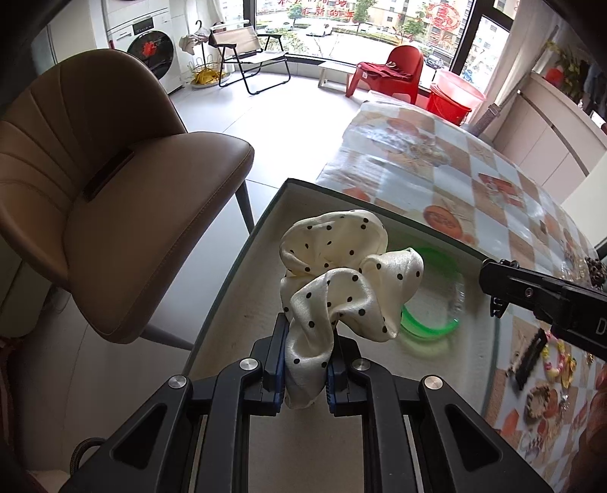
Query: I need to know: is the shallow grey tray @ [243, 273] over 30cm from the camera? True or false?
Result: False
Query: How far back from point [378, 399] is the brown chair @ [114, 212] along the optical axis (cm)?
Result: Roughly 28.1cm
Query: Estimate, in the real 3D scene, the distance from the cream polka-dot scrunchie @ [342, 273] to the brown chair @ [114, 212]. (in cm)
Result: Roughly 47.5cm
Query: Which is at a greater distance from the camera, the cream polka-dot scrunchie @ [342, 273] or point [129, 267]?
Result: Point [129, 267]
